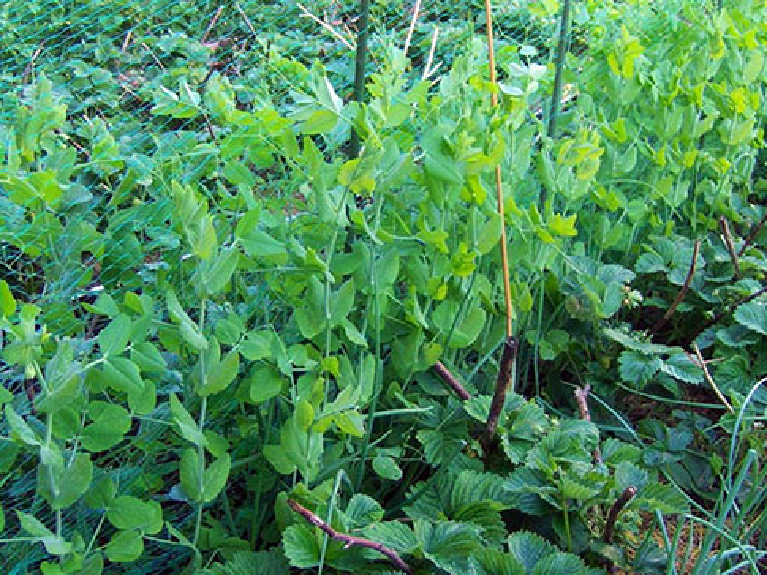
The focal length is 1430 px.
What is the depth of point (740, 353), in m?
2.339
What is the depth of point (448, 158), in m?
1.807
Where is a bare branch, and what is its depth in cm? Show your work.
Location: (500, 392)
Opposite edges: (484, 454), (513, 337)
Size in pixels = sqrt((513 - 484)^2 + (454 - 337)^2) = 121 px
Actual size ≈ 16.0 cm
Distance = focal length * actual size / size in pixels = 1430 * 16.0 / 121 = 189.1 cm
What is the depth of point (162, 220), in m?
1.958
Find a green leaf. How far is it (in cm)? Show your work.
Location: (446, 542)
Opposite edges: (418, 534), (476, 548)
Size in pixels = sqrt((476 - 418)^2 + (548 - 534)^2) = 60 px
Actual size ≈ 7.3 cm
Distance = focal length * actual size / size in pixels = 1430 * 7.3 / 60 = 174.0 cm
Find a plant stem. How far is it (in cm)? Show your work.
Location: (203, 424)
Opposite edges: (196, 550), (203, 300)
Size in pixels = sqrt((203 - 196)^2 + (550 - 300)^2) = 250 px
Actual size ≈ 29.0 cm
Distance = focal length * actual size / size in pixels = 1430 * 29.0 / 250 = 165.9 cm
